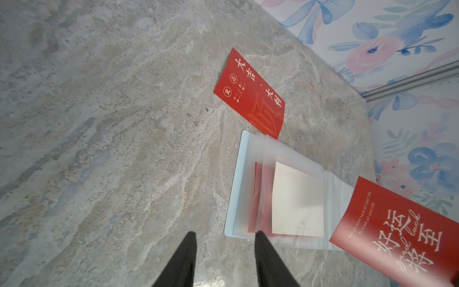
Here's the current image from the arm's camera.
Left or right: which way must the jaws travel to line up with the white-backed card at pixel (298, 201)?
Right

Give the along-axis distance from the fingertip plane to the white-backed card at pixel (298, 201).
5.1in

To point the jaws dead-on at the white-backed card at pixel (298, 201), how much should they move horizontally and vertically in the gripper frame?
Right: 4.5in, then down: 4.0in

